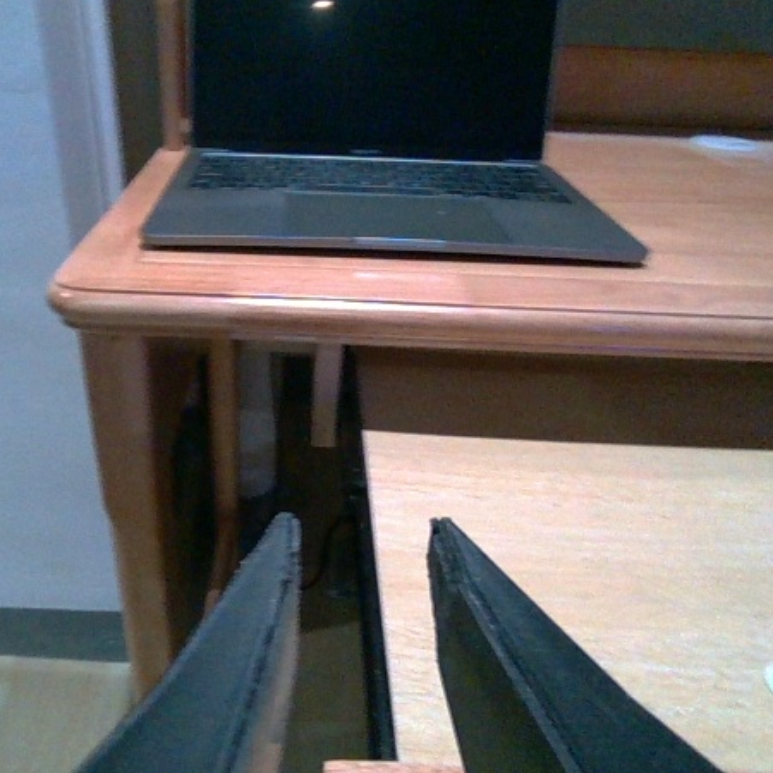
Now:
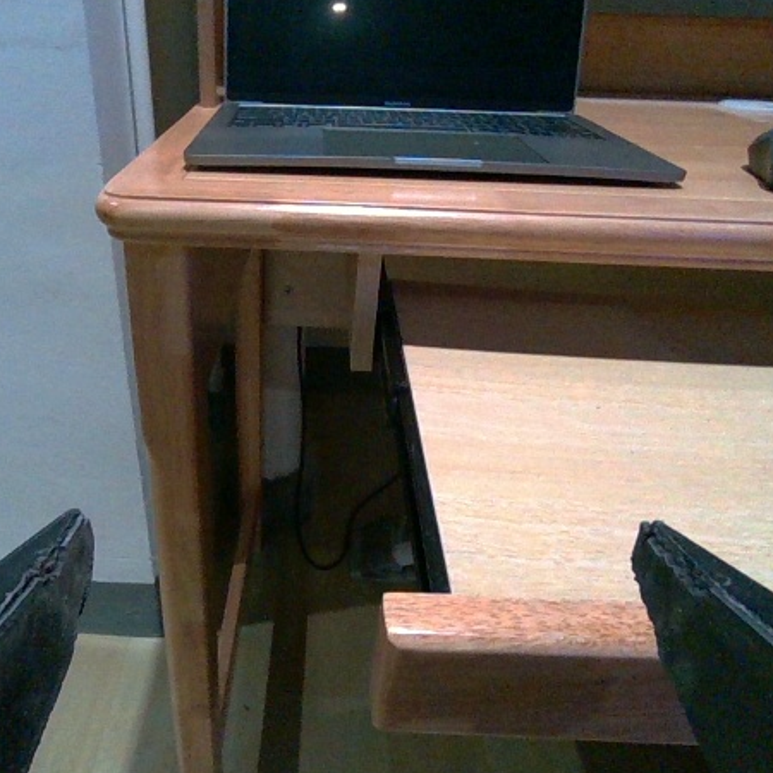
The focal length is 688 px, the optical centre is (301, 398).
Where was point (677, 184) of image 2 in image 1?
[643, 263]
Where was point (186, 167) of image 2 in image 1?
[144, 246]
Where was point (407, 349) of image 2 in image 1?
[368, 435]
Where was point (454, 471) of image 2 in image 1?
[407, 591]
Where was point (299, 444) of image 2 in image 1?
[276, 464]
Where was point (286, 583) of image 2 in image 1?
hidden
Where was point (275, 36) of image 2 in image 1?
[241, 83]
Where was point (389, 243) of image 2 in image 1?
[347, 334]
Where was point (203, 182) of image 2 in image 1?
[160, 267]
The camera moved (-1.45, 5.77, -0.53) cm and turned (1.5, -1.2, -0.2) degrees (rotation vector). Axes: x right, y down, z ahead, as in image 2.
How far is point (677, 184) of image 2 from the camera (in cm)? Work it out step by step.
In image 1: (643, 263)
Lens distortion: small
Without the rotation = (643, 263) rotated by (-1.5, 1.2, 0.2) degrees = (660, 281)
Parallax in y = 281 - 184 = 97 px
Pixels from centre = 281 - 398 = -117 px
Depth = (focal length × move down - pixels from centre × move ahead) / parallax = (688 × 5.77 - (-117) × (-0.53)) / 97 = (3969.76 - 62.01) / 97 = 3907.75 / 97 = 40.3 cm
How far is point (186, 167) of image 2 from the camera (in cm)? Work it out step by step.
In image 1: (144, 246)
Lens distortion: small
Without the rotation = (144, 246) rotated by (-1.5, 1.2, 0.2) degrees = (160, 265)
Parallax in y = 265 - 167 = 98 px
Pixels from centre = 265 - 398 = -133 px
Depth = (focal length × move down - pixels from centre × move ahead) / parallax = (688 × 5.77 - (-133) × (-0.53)) / 98 = (3969.76 - 70.49) / 98 = 3899.27 / 98 = 39.8 cm
